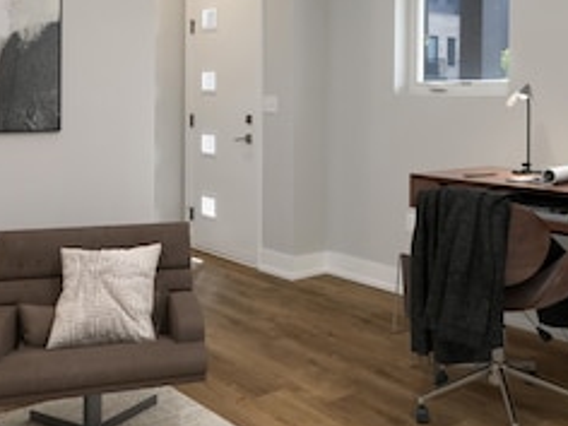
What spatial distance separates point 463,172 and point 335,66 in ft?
5.76

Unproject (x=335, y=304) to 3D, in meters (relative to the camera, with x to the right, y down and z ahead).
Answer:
(0.33, 0.53, 4.77)

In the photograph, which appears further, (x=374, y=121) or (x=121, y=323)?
(x=374, y=121)

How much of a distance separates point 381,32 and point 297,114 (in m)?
0.81

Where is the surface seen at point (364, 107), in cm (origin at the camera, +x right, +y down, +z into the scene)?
(54, -71, 513)

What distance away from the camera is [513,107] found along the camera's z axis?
4.11 m

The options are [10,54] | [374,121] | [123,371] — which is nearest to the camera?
[123,371]

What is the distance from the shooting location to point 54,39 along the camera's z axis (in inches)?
132

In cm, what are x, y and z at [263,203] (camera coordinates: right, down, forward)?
(-12, -8, 565)

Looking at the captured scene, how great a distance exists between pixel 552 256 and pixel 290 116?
2.57 m

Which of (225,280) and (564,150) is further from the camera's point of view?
(225,280)

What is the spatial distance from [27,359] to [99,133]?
115cm

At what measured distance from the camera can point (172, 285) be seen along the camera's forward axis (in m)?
3.19

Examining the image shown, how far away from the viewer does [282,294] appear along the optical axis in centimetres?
502

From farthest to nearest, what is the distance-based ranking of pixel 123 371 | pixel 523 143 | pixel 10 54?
pixel 523 143
pixel 10 54
pixel 123 371

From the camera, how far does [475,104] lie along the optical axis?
4.36 m

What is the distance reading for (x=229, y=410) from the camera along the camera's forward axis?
3322 mm

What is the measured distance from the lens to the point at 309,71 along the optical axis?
209 inches

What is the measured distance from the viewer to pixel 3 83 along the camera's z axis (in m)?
3.27

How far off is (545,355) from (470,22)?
1.97 m

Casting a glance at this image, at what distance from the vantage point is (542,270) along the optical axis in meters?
3.05

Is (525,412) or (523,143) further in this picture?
(523,143)

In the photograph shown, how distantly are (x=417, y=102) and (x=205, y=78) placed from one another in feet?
6.72
